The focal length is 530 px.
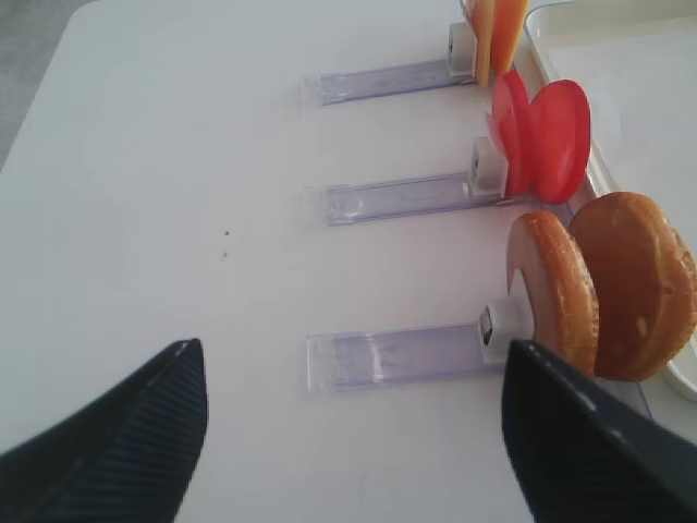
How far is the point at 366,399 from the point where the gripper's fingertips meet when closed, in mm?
209

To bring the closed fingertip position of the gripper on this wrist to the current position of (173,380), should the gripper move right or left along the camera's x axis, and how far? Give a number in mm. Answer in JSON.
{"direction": "left", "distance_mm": 34}

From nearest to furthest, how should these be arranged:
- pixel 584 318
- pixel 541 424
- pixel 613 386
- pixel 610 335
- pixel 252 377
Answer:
pixel 541 424 < pixel 584 318 < pixel 610 335 < pixel 613 386 < pixel 252 377

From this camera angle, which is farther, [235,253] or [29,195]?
[29,195]

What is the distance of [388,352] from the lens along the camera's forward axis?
13.13 inches

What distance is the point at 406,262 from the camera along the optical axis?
1.218 feet

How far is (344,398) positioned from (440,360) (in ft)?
0.205

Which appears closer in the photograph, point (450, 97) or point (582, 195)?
point (582, 195)

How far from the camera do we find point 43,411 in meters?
0.338

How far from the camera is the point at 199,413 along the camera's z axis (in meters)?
0.115

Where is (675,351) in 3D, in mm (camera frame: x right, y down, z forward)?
(148, 52, 245)

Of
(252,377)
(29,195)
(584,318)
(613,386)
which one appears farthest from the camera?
(29,195)

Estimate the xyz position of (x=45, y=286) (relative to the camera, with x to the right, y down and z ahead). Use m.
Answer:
(-0.225, 0.036, 0.397)

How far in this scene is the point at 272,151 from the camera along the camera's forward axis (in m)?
0.452

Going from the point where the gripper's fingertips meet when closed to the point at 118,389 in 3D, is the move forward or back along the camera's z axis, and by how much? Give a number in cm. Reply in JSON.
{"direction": "back", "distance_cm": 2.8}

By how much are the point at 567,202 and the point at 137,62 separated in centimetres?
43.9

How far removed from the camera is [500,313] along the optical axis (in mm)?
292

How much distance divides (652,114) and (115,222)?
431 millimetres

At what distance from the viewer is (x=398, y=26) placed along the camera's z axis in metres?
0.533

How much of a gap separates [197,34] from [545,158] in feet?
1.312

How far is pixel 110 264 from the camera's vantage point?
402 mm

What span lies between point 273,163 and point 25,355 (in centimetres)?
22.5

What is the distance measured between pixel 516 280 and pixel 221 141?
0.288m

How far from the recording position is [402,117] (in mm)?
458

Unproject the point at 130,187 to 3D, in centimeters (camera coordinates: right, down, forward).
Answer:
(-18.3, -4.1, 44.6)

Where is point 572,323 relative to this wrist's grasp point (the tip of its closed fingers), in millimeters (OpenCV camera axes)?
(97, 10, 115)

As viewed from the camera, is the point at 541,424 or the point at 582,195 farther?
the point at 582,195
